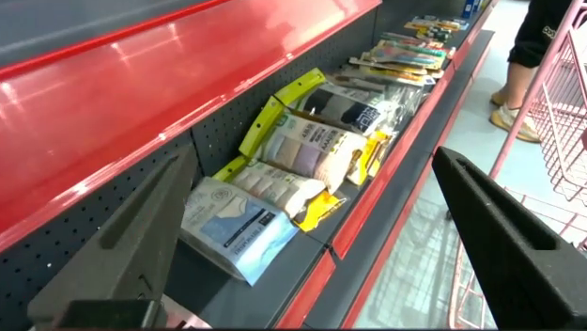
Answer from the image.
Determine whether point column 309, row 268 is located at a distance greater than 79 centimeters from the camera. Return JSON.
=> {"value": false}
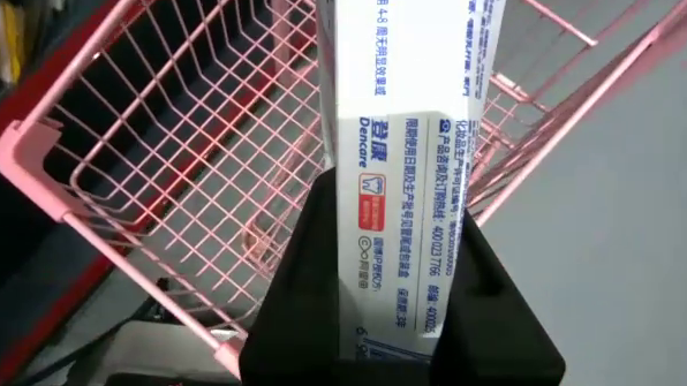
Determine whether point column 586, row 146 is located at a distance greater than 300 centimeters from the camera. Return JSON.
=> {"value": false}
